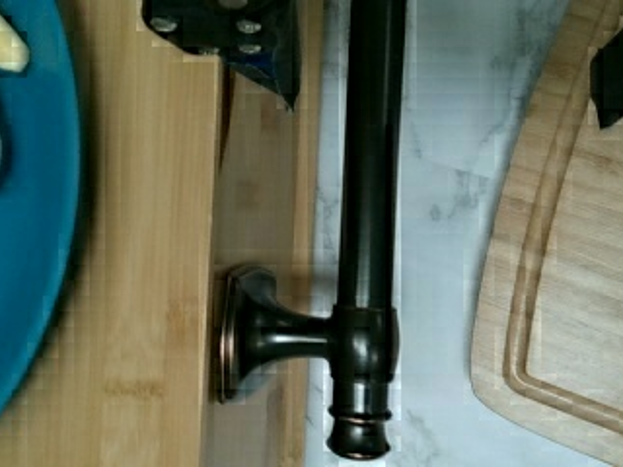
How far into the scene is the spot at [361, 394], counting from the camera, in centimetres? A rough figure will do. 22 centimetres
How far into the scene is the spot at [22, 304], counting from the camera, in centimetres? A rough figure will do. 20 centimetres
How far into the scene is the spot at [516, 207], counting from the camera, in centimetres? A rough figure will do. 28 centimetres
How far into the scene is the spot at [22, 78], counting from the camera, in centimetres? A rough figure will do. 21 centimetres
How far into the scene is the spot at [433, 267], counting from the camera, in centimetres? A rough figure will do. 31 centimetres
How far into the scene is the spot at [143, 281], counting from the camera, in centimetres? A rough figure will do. 20 centimetres
